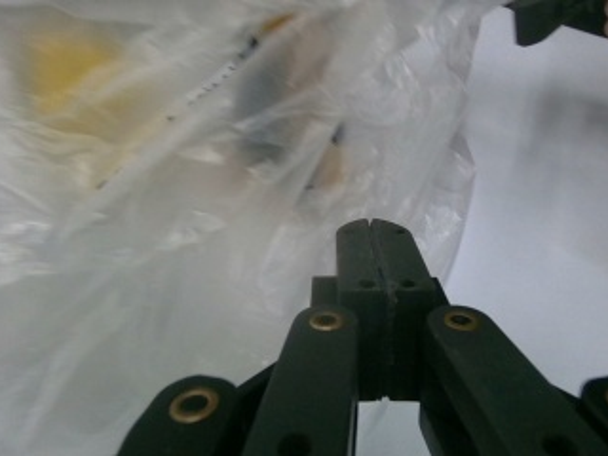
> The spot at pixel x=428, y=342 or the spot at pixel x=496, y=274, which one's closer?
The spot at pixel x=428, y=342
> How far from the spot at pixel x=496, y=48 is the spot at pixel x=255, y=411 in centimeters? A rough figure will do.
~40 cm
> From the camera, how far is the spot at pixel x=255, y=411 in centimeters? A rough figure will do.
~7 cm
> Which is the more distant of the spot at pixel x=599, y=280 and the spot at pixel x=327, y=103?
The spot at pixel x=327, y=103
> Is it the spot at pixel x=534, y=304 or the spot at pixel x=496, y=48 that's closer to the camera?
The spot at pixel x=534, y=304
